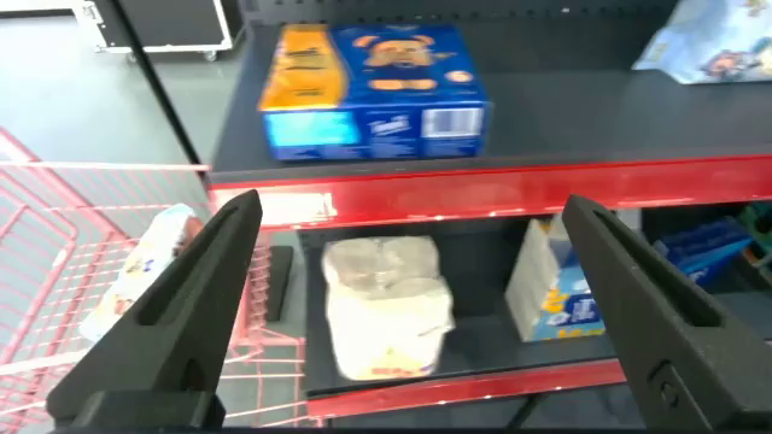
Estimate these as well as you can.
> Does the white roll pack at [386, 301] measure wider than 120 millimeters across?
Yep
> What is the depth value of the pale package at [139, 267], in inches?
20.8 inches
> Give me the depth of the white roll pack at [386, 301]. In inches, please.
19.6 inches
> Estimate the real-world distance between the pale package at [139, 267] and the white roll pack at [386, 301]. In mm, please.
333 millimeters
